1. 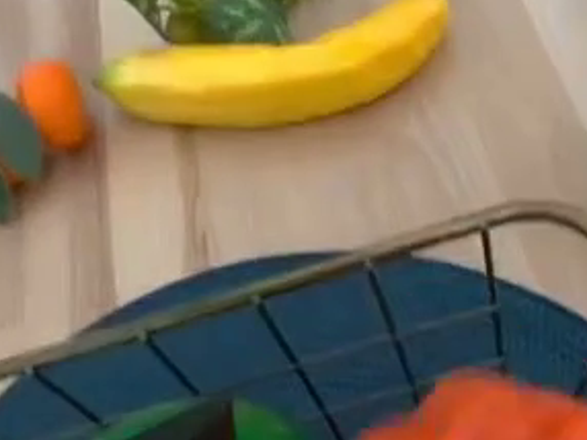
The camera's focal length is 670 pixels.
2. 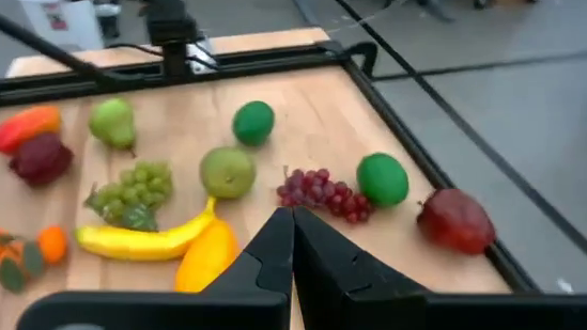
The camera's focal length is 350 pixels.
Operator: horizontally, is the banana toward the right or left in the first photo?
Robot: left
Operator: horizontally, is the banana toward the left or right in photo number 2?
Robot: left
